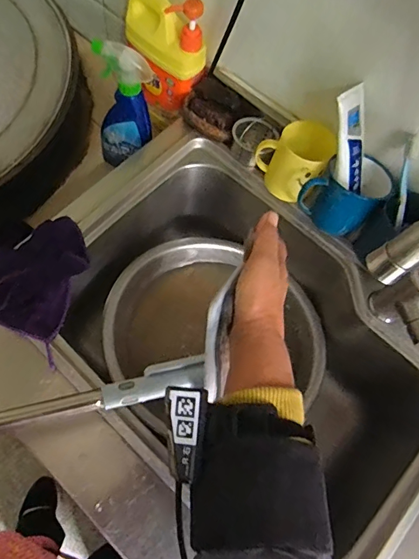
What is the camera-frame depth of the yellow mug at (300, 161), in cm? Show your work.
Opposite edges: (327, 127), (269, 193)
Physical span across the view ≈ 13.0 cm
Apparent span = √((327 - 269)² + (193 - 127)²) = 88 px
Focal length ≈ 430 px
Depth = focal length × physical span / apparent span = 430 × 13.0 / 88 = 63.5 cm
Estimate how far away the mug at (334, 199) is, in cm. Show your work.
Opposite edges: (313, 224), (382, 164)
Physical span across the view ≈ 13.0 cm
Apparent span = √((382 - 313)² + (224 - 164)²) = 91 px
Depth = focal length × physical span / apparent span = 430 × 13.0 / 91 = 61.4 cm
